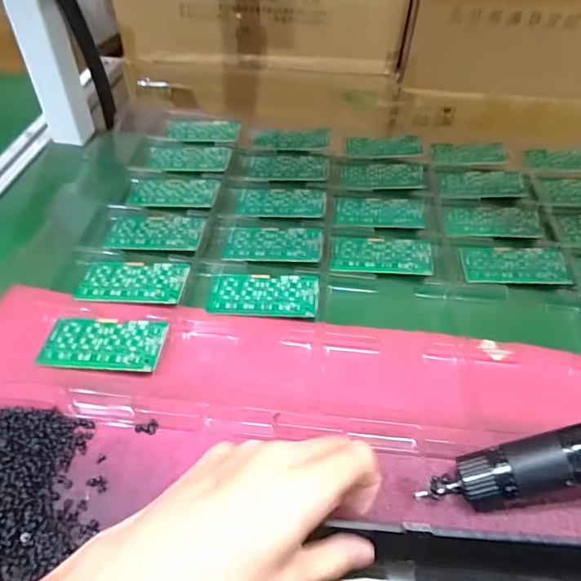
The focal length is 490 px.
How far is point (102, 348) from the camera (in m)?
0.390
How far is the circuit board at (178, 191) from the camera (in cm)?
53.7
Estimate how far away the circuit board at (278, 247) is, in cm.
48.5
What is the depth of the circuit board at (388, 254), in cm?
47.8
